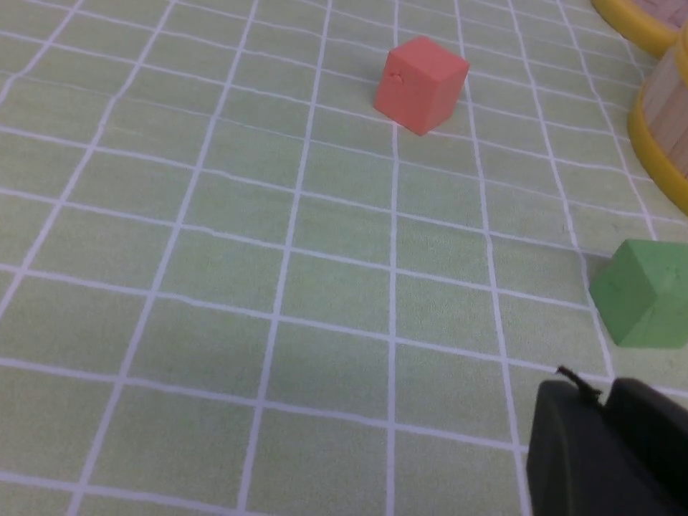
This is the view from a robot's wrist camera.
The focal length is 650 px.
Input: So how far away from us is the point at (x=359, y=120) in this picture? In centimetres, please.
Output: about 35.0 centimetres
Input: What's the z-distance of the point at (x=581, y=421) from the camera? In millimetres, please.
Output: about 95 millimetres
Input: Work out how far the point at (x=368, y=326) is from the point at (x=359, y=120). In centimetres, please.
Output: about 14.1 centimetres
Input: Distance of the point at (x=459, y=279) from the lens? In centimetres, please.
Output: about 28.1 centimetres
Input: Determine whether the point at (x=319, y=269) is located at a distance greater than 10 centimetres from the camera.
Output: yes
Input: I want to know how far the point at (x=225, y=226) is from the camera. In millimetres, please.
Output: about 271 millimetres
